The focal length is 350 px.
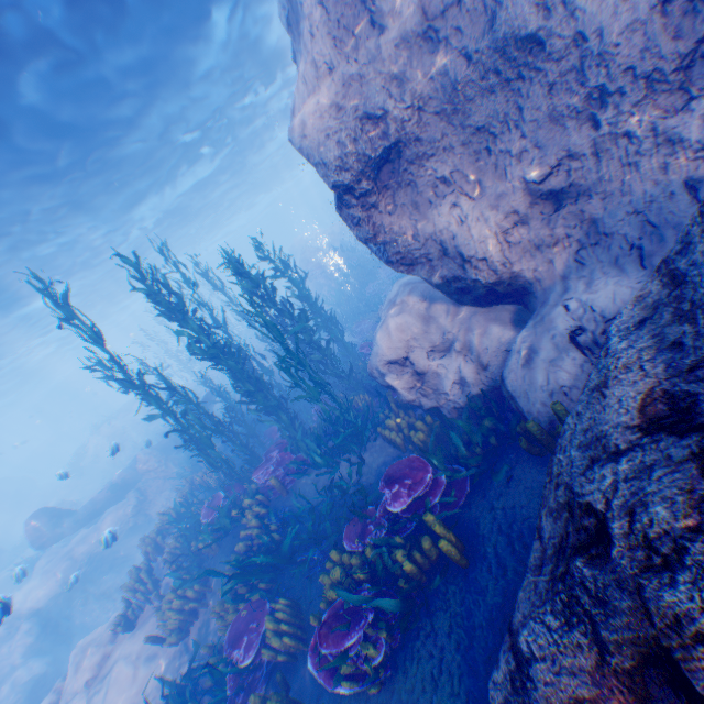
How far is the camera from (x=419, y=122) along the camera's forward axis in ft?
19.5

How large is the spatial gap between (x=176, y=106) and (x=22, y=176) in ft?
21.1

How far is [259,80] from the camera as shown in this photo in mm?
18000

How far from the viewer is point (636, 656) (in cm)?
237

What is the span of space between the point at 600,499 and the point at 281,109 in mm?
28383

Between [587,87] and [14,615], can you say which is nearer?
[587,87]

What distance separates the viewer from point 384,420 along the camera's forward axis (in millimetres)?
8547

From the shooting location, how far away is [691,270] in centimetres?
283

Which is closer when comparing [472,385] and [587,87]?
[587,87]

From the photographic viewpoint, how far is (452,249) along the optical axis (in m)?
6.15

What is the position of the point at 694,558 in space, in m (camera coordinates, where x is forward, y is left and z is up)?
(2.09, -2.04, -1.23)

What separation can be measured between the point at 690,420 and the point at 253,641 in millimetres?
7424

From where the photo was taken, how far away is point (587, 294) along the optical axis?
520 cm

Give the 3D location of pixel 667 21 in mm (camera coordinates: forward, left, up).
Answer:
(4055, -3630, 3808)

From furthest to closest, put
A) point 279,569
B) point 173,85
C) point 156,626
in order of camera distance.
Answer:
point 173,85, point 156,626, point 279,569

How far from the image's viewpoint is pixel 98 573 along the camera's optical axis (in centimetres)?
1894

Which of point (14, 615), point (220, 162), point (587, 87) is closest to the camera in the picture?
point (587, 87)

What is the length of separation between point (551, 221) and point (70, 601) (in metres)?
27.1

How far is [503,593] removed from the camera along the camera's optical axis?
163 inches

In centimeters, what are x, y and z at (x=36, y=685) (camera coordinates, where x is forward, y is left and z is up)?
(1365, 1222, -1294)

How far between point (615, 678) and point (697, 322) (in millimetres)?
2677

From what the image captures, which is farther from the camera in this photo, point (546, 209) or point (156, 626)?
point (156, 626)

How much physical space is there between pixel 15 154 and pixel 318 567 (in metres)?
14.7
